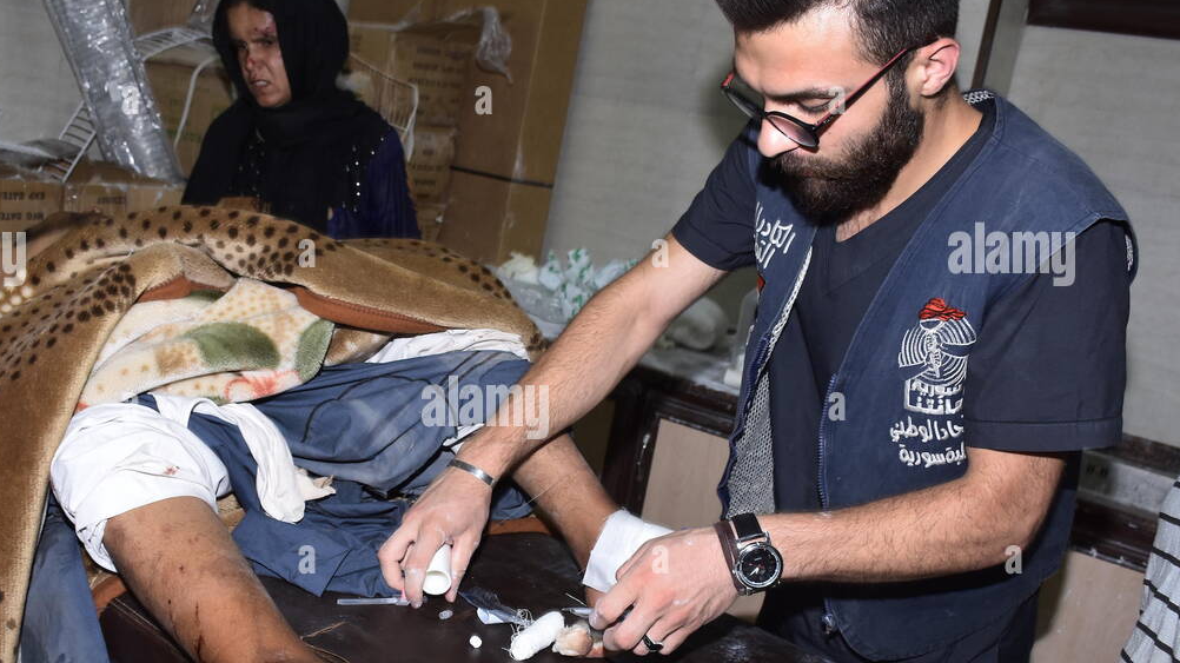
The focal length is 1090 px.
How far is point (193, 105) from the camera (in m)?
3.41
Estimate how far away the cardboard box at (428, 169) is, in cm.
351.4
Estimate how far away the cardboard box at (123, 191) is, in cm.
288.9
